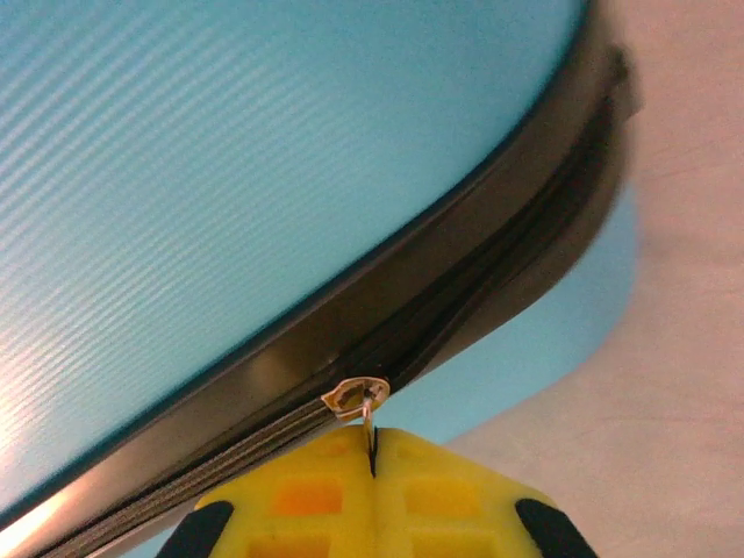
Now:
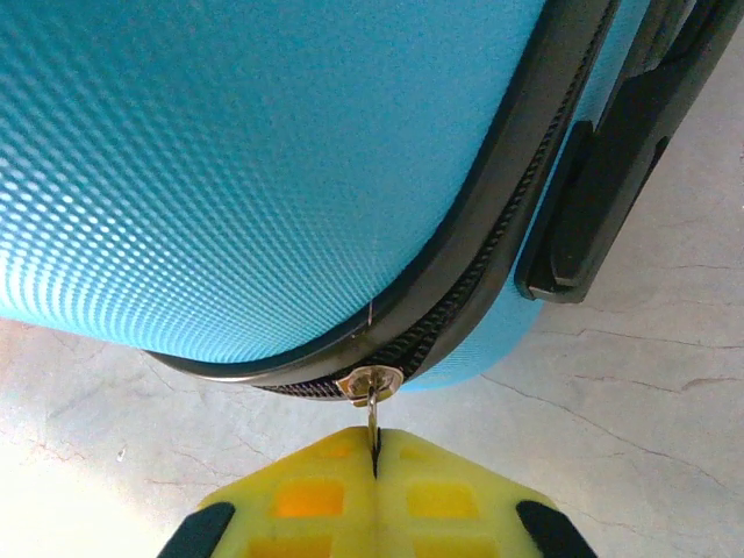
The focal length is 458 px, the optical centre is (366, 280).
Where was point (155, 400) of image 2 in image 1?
out of view
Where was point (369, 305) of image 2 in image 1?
moved
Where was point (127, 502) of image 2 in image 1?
out of view
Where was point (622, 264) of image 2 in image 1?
out of view
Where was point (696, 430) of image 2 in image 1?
out of view
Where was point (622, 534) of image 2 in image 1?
out of view
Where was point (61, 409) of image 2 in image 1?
out of view
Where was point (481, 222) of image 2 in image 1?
moved
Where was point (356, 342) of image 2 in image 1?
moved
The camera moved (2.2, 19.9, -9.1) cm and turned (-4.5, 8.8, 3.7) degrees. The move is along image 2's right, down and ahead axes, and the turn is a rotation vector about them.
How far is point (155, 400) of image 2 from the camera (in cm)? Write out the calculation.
Same point in image 1: out of view, so can't triangulate
Depth ≈ 27.1 cm
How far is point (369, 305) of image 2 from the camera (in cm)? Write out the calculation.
Same point in image 1: it moved, so can't triangulate
Depth ≈ 8.7 cm
